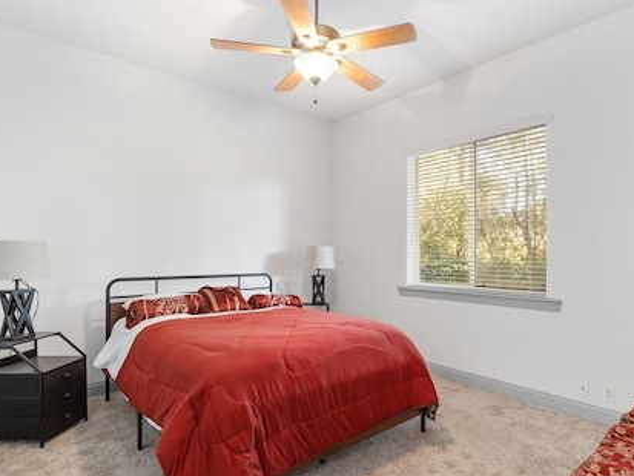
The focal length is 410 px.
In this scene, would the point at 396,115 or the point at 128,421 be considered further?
the point at 396,115

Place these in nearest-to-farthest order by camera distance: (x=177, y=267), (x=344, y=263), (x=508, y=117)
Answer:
(x=508, y=117)
(x=177, y=267)
(x=344, y=263)

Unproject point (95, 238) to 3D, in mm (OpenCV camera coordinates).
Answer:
(-1897, 19, 3751)

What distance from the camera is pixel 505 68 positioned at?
134 inches

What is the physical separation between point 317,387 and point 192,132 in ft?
10.2

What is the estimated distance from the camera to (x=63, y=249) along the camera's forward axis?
142 inches

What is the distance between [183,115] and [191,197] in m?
0.81

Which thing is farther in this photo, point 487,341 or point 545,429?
point 487,341

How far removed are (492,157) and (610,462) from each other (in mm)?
2789

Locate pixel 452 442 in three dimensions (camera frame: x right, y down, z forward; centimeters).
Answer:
(89, 135, 253)

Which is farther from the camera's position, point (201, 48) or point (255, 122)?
point (255, 122)

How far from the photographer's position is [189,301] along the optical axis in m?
3.61

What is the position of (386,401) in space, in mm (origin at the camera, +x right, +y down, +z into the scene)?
(434, 1011, 2424)

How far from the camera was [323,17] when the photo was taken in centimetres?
301

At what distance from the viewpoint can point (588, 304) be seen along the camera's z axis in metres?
2.81

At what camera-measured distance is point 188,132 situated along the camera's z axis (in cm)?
428

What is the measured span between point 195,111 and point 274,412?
3.32 m

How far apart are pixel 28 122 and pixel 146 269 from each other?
1.47 m

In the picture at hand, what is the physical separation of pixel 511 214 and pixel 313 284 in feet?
7.84

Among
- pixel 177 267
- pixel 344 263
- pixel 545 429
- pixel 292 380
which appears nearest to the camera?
pixel 292 380

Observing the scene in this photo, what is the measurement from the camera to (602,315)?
273cm

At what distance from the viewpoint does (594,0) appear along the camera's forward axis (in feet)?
8.69

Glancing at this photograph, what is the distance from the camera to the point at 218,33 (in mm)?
3325
